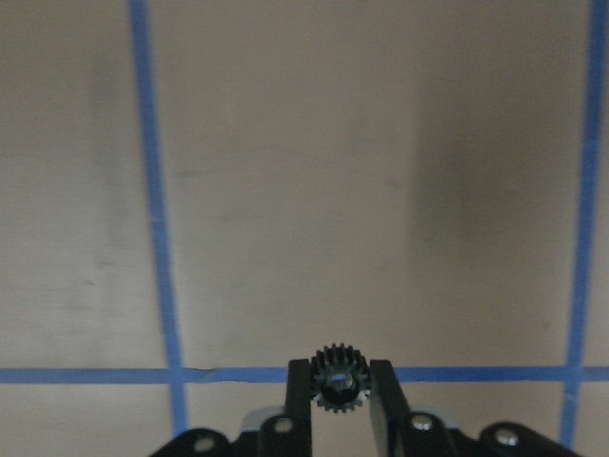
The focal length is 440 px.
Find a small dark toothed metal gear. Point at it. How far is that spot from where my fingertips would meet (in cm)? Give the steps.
Where the fingertips would meet: at (339, 387), depth ~ 16.0 cm
Small dark toothed metal gear: at (339, 368), depth ~ 15.2 cm
Forward = object depth - fingertip depth = 15.2 - 16.0 = -0.8 cm
Right of the fingertips ~ -0.1 cm
Down from the fingertips ~ -0.9 cm
Distance = sqrt(forward**2 + right**2 + down**2) = sqrt((-0.8)**2 + (-0.1)**2 + (-0.9)**2) = 1.2 cm
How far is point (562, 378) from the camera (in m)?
0.27
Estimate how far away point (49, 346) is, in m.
0.26
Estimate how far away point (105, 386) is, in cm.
26.7
